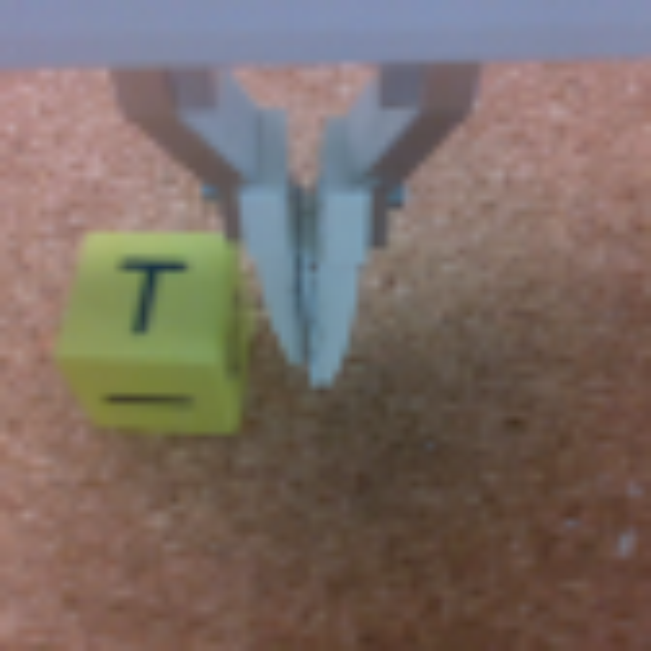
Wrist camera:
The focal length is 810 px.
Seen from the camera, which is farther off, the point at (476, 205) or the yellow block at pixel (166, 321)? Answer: the point at (476, 205)
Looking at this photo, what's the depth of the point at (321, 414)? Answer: ~20.1 cm
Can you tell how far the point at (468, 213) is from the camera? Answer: ~23.5 cm
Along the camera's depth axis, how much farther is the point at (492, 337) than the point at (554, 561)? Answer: ~3.0 cm
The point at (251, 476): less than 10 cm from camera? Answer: no
